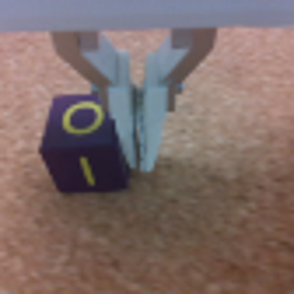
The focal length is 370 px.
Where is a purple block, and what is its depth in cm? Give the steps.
Pixel: (82, 152)
Opposite edges: (43, 143), (117, 143)
Apparent size = 117 − 43 = 74 px
Actual size ≈ 3.2 cm
Distance = focal length × actual size / apparent size = 370 × 3.2 / 74 = 16.0 cm
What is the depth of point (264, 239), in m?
0.159
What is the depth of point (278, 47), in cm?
25.4
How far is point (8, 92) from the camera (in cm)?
23.6
